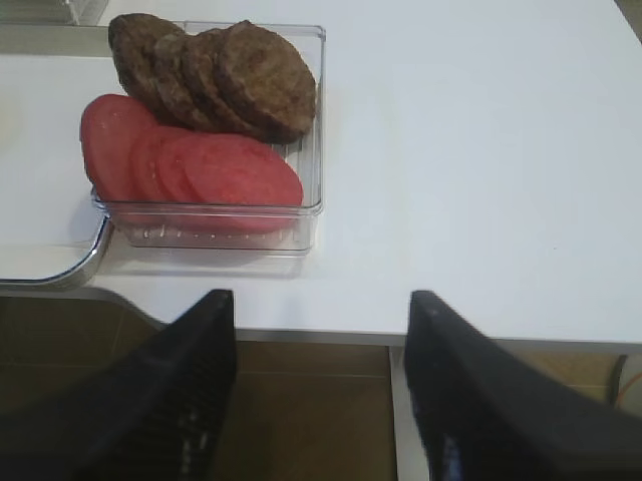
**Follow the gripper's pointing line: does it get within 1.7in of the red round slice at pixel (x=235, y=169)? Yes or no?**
no

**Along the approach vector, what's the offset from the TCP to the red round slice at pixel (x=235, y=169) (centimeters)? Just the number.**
21.0

